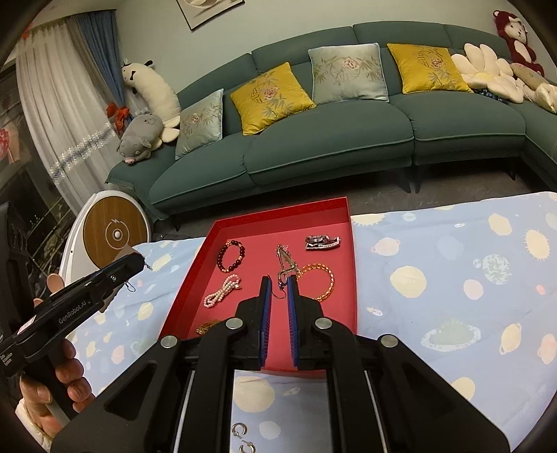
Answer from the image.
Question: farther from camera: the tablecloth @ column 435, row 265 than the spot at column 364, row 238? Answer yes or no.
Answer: no

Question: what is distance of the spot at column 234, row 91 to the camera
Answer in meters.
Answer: around 1.176 m

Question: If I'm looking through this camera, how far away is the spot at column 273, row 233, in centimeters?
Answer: around 37.6 cm

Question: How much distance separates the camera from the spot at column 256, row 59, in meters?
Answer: around 1.123 m

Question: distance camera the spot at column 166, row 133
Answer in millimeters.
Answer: around 1278 mm

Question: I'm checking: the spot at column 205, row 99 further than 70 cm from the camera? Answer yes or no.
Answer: yes

